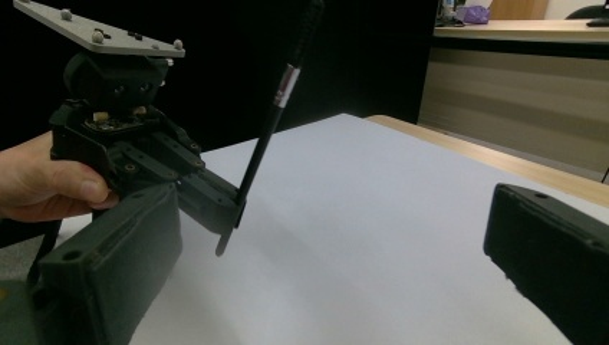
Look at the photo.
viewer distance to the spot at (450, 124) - 161.3 centimeters.
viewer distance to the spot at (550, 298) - 7.1 centimeters.
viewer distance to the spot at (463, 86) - 149.4 centimeters.
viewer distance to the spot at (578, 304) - 6.5 centimeters.
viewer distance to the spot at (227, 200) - 18.3 centimeters.
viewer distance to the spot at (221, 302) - 24.6 centimeters.
